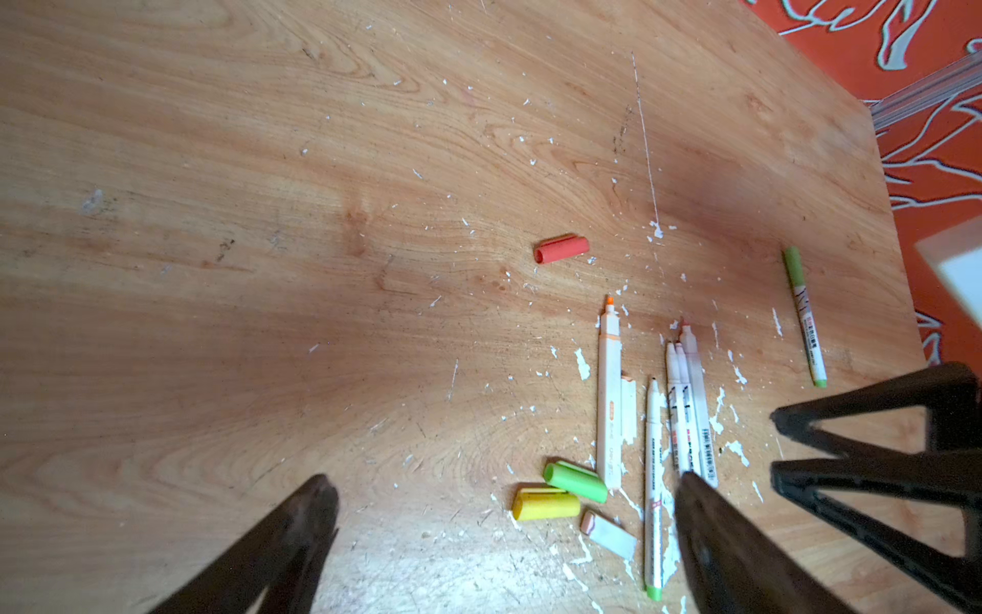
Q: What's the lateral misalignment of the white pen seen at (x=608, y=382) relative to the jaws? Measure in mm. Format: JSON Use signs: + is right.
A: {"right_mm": 78}
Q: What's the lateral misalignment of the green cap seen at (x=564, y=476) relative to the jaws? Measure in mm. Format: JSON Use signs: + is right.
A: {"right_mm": 41}
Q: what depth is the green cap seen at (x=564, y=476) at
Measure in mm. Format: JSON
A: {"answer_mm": 208}
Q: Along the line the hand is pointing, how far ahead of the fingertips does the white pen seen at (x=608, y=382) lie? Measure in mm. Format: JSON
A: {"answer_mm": 124}
